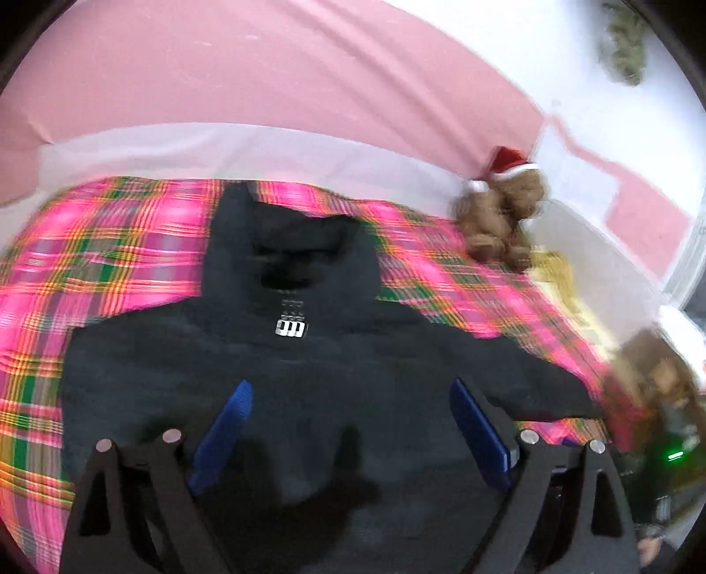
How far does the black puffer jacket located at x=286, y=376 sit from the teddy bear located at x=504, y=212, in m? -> Roughly 0.882 m
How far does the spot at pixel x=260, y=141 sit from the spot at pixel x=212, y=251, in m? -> Roughly 0.448 m
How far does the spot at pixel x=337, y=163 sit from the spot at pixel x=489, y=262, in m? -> Roughly 0.581 m
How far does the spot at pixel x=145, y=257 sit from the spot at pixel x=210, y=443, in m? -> Roughly 0.395 m
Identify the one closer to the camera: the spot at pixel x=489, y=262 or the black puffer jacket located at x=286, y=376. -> The black puffer jacket located at x=286, y=376
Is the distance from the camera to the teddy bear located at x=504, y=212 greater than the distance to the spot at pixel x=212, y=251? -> Yes
